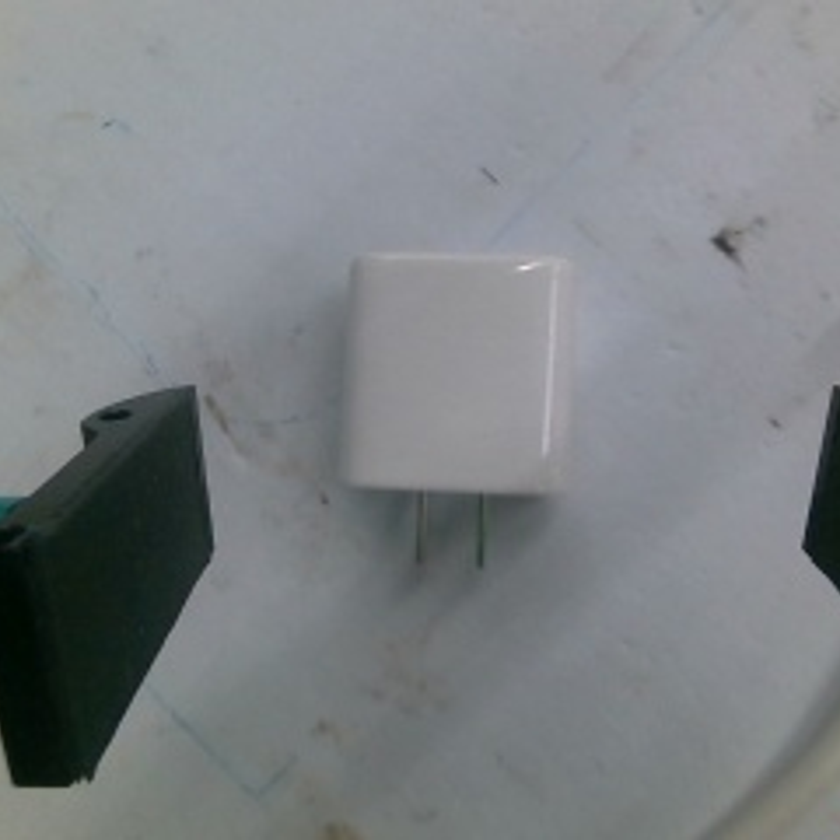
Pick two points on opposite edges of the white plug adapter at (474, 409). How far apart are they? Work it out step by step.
True span ≈ 4.5 cm
Edge pixels: (344, 406), (568, 412)
Apparent span = √((568 − 344)² + (412 − 406)²) = 224 px
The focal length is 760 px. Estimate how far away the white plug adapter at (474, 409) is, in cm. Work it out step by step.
Depth = focal length × true span ÷ apparent span = 760 × 4.5 ÷ 224 = 15.3 cm
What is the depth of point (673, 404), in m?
0.174
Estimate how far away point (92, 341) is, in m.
0.186
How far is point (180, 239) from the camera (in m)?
0.187
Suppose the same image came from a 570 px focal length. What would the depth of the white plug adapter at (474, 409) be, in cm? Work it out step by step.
Depth = focal length × true span ÷ apparent span = 570 × 4.5 ÷ 224 = 11.5 cm
